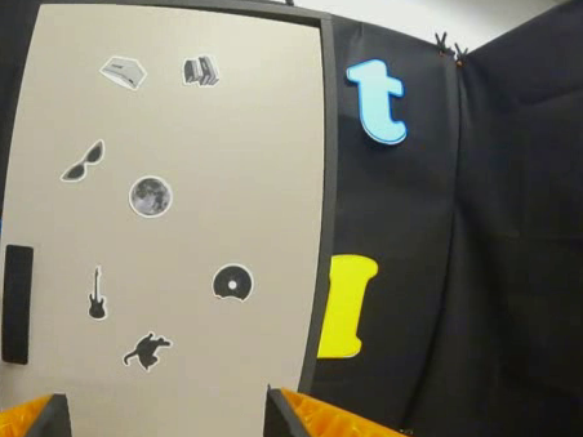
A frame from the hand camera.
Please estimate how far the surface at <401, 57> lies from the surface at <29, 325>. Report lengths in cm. about 127 cm
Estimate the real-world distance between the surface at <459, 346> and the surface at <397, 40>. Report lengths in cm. about 104 cm
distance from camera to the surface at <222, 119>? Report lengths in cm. about 45 cm
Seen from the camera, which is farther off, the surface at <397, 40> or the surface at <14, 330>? the surface at <397, 40>
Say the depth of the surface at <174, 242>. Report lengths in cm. about 43 cm
